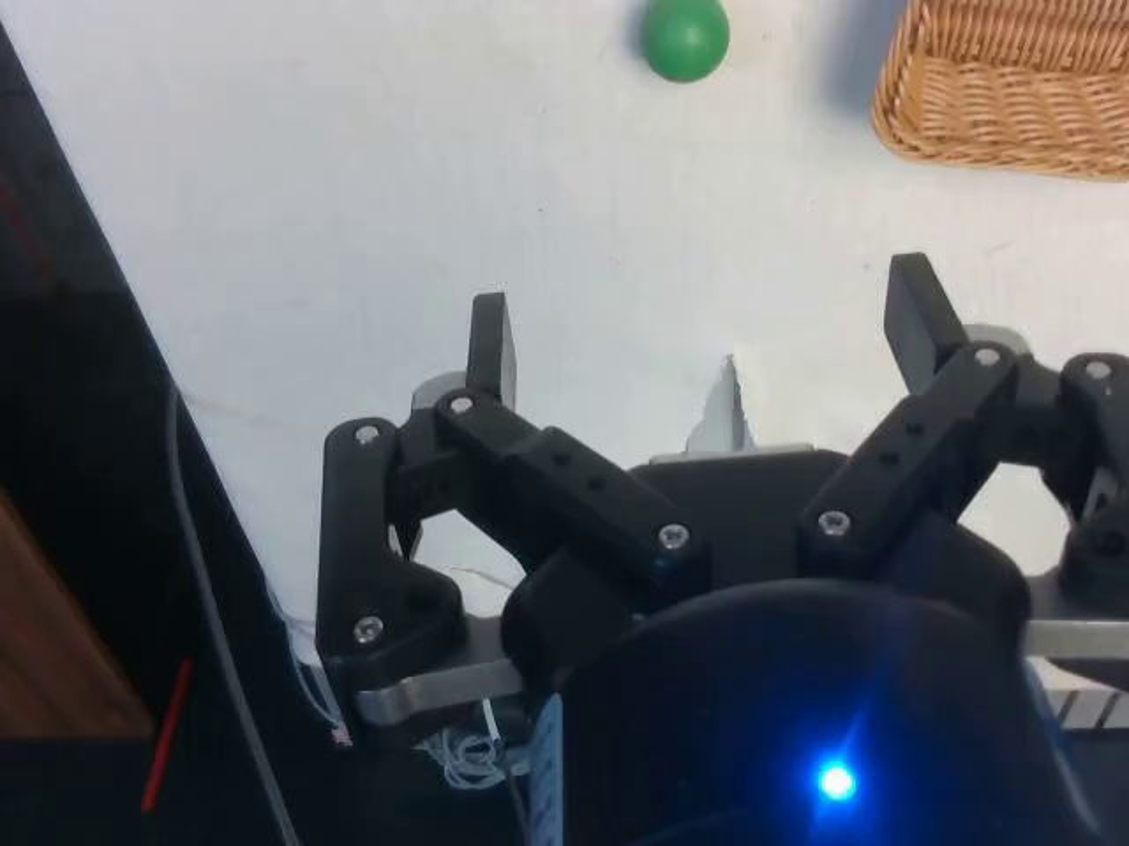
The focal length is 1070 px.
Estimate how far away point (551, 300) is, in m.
0.673
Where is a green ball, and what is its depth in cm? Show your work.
Location: (683, 36)
Endpoints: (635, 41), (729, 41)
Apparent size = 729 − 635 = 94 px
True size ≈ 4.5 cm
Distance from the camera = focal length × true size / apparent size = 1070 × 4.5 / 94 = 51.2 cm
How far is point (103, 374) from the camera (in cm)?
153.2
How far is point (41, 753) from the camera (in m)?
1.160
